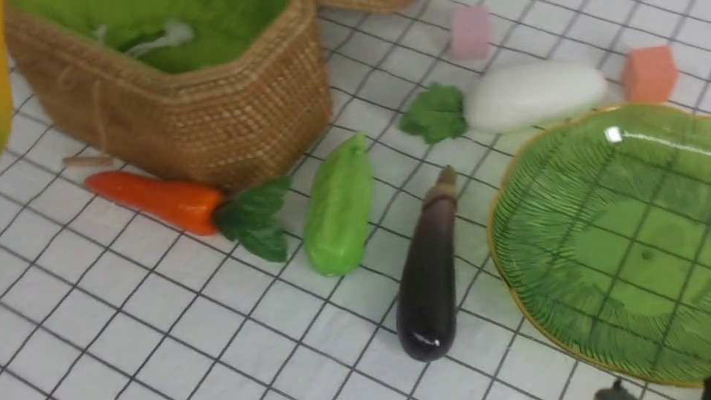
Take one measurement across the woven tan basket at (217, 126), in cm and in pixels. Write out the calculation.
Physical span ≈ 26.1 cm
Edge pixels: (38, 97), (329, 94)
Span in the image = √((329 − 38)² + (97 − 94)²) = 291 px
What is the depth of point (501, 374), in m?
0.483
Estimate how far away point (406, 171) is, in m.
0.587
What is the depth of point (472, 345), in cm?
49.5
